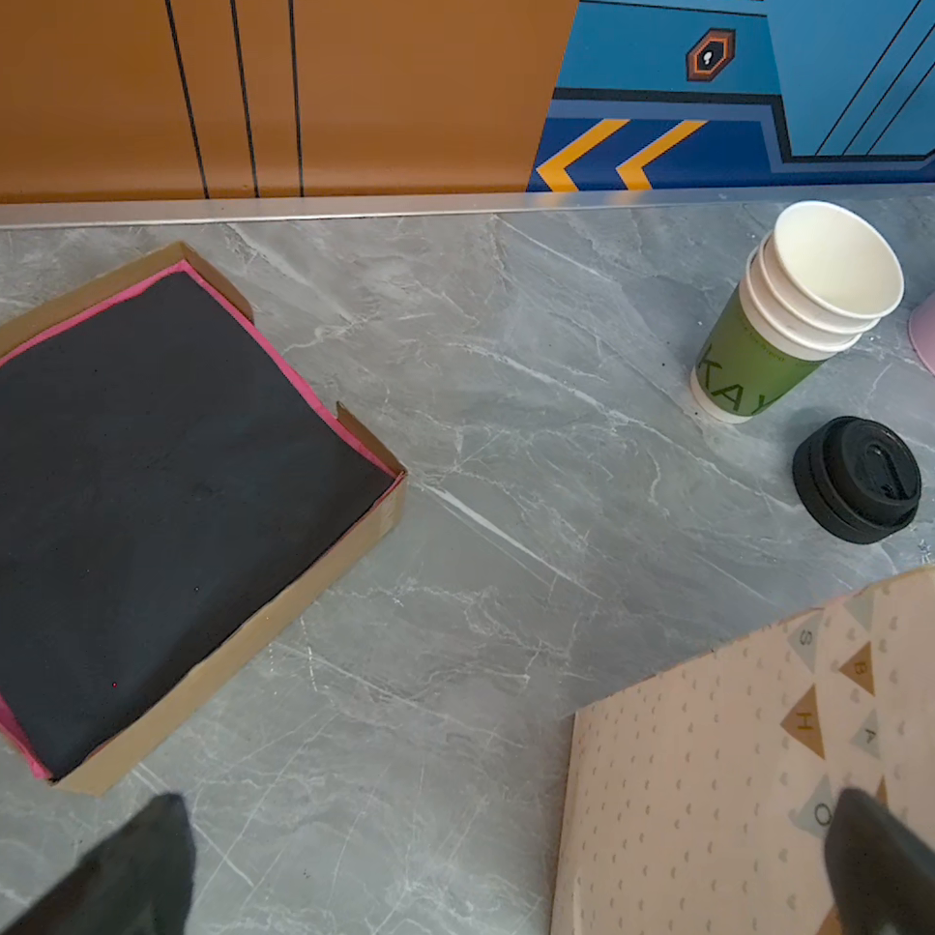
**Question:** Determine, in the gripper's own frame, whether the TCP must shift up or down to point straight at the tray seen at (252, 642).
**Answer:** Go down.

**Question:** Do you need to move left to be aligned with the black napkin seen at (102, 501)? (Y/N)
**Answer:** Y.

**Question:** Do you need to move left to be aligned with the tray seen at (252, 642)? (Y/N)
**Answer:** Y.

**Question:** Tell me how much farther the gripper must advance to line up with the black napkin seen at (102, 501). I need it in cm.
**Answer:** Looks like 22.8 cm.

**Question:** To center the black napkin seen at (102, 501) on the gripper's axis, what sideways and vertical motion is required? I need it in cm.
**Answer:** Go 21.3 cm left and 8.2 cm down.

